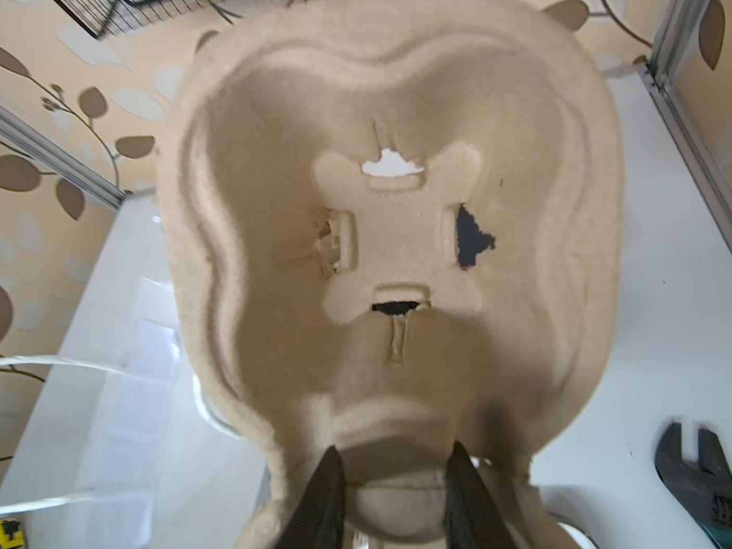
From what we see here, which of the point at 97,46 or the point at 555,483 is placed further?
the point at 97,46

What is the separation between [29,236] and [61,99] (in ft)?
0.90

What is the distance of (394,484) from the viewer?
9.0 centimetres

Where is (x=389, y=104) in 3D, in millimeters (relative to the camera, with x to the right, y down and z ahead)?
(6, -39, 85)

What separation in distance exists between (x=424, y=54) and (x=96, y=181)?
104.8 cm

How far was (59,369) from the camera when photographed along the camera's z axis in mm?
708

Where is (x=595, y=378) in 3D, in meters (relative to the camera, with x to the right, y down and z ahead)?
(0.054, 0.023, 0.079)

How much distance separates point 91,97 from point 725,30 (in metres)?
1.04

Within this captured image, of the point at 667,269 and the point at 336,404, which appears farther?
the point at 667,269

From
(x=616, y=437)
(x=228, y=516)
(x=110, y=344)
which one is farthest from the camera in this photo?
(x=110, y=344)

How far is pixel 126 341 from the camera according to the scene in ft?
2.22

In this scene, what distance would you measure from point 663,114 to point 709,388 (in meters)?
0.39

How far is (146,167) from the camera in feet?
2.78

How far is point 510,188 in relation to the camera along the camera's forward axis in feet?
0.31

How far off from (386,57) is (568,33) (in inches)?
1.52

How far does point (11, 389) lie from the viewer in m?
0.73

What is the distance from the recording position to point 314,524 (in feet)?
0.23

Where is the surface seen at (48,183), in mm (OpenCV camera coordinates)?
(-689, -188, 819)

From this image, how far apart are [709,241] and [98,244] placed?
3.861ft

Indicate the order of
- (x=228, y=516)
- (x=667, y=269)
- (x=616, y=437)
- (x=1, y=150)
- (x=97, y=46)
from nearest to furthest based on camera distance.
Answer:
(x=616, y=437) < (x=667, y=269) < (x=228, y=516) < (x=97, y=46) < (x=1, y=150)

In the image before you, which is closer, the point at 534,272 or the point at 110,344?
the point at 534,272

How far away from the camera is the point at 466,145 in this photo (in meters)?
0.10

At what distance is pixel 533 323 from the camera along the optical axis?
0.09 meters
